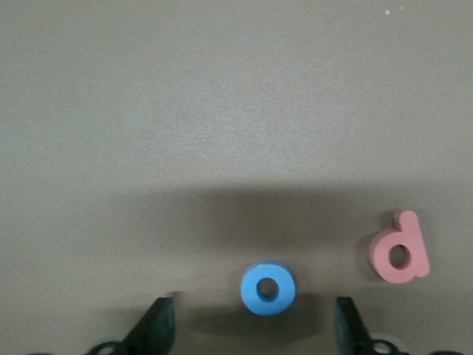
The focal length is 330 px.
<question>The gripper needs to line up with the pink letter; what side-to-side move does that take?
a) 0.072 meters left b) 0.072 meters right</question>
<answer>b)</answer>
